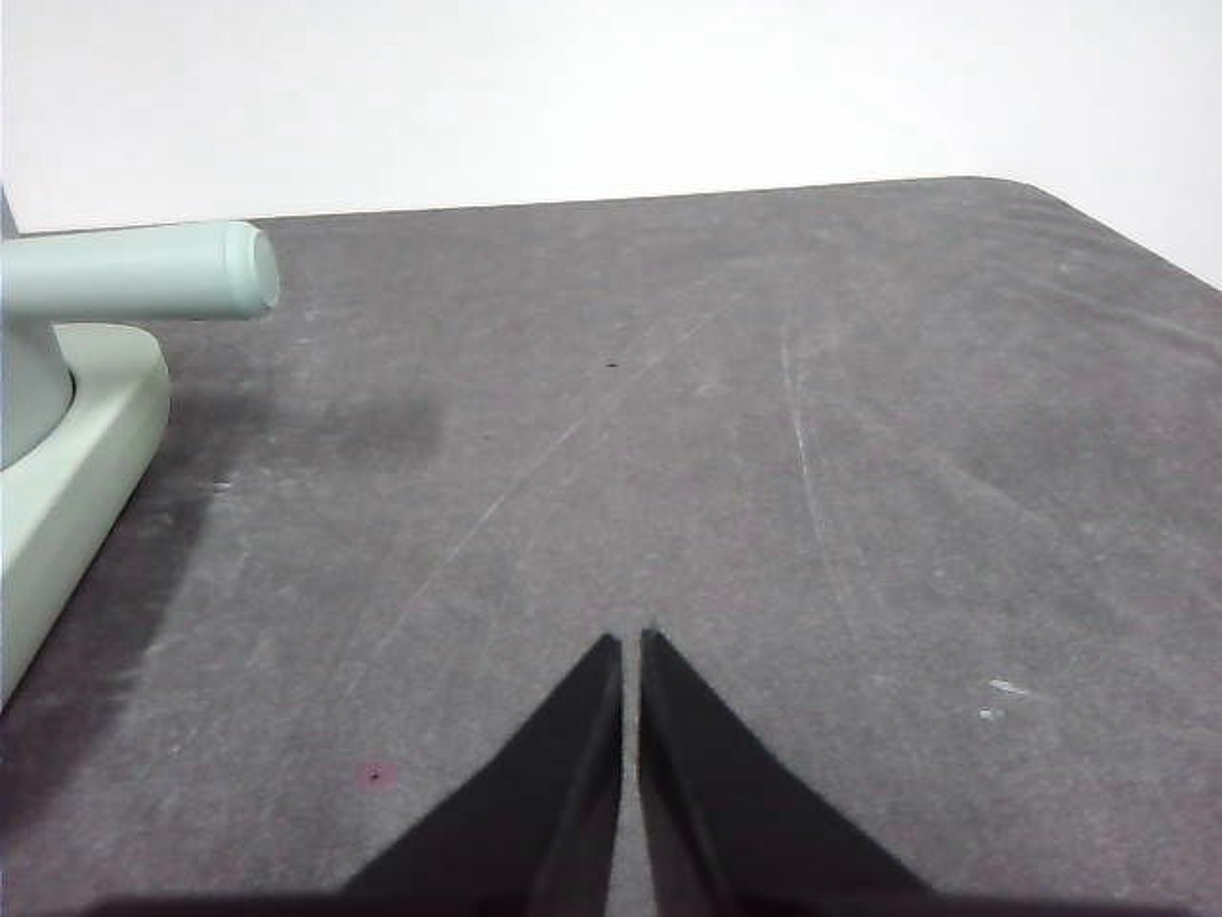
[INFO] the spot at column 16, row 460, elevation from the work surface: 55 millimetres
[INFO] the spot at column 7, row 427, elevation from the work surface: 67 millimetres
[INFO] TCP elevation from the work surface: 116 millimetres
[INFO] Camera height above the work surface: 209 millimetres
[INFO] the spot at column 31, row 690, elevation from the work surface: 0 millimetres
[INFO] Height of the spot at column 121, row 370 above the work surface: 55 millimetres
